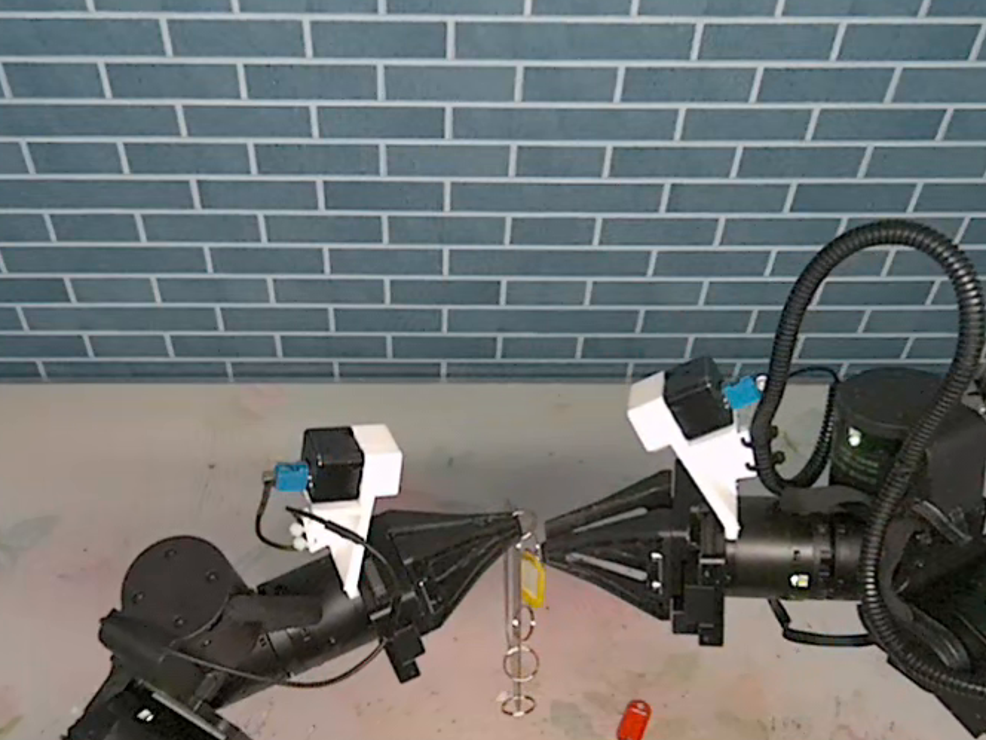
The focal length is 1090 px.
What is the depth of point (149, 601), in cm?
54.4
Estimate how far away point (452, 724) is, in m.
0.972
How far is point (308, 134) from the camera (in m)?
1.028
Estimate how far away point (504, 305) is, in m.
1.187
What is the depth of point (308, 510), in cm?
56.3
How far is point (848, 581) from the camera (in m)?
0.576
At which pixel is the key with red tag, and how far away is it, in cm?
(634, 721), 96.6 cm
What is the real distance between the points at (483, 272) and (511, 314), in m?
0.064
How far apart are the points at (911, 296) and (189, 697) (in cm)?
94.3
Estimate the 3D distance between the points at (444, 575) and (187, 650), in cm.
17.0
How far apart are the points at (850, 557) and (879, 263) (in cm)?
69.2
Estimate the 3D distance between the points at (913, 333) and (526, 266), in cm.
45.8
